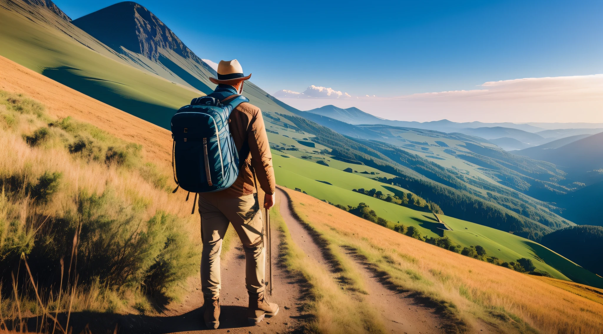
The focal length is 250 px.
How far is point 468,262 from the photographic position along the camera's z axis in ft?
66.0

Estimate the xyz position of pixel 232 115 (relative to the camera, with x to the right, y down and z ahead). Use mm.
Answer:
(-773, -584, 2789)

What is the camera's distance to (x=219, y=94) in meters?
2.82

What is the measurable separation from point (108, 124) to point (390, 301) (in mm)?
20111

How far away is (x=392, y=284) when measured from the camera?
571 centimetres

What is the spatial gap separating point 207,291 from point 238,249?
10.8 ft

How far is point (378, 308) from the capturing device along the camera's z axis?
4.44 m

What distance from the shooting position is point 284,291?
458 cm

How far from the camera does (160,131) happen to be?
2636 cm

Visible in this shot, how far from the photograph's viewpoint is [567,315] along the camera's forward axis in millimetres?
6051

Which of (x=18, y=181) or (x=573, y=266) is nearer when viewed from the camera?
(x=18, y=181)

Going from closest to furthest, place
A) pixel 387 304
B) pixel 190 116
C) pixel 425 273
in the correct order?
pixel 190 116 → pixel 387 304 → pixel 425 273

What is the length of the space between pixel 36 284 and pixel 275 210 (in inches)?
489

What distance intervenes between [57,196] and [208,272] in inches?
109

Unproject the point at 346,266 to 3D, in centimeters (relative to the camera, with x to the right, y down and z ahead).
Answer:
(117, 262, 651)

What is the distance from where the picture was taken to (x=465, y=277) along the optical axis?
8445 millimetres

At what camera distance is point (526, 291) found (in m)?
10.6

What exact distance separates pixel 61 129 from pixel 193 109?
7.83 metres

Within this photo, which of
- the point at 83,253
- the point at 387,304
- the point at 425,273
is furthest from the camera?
the point at 425,273

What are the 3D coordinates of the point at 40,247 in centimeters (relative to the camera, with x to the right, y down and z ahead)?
(-298, 92, 284)

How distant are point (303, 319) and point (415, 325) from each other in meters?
1.96

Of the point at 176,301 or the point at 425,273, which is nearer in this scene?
the point at 176,301
